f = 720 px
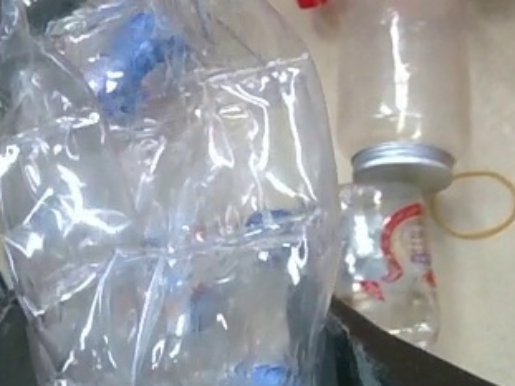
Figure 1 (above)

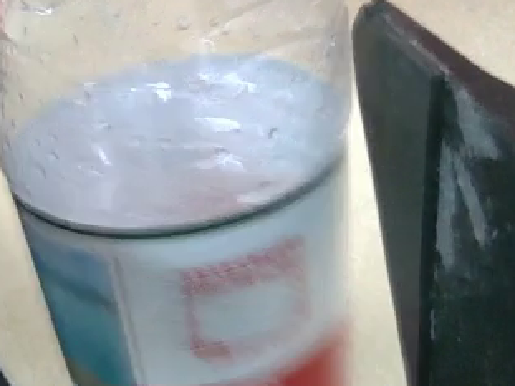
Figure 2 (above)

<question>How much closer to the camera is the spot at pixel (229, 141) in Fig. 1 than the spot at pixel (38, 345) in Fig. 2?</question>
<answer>24 cm</answer>
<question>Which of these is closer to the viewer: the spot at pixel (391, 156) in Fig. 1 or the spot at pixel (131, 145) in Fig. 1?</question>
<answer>The spot at pixel (131, 145) in Fig. 1</answer>
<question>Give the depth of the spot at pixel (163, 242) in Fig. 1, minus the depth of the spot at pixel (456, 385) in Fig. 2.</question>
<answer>3 cm</answer>
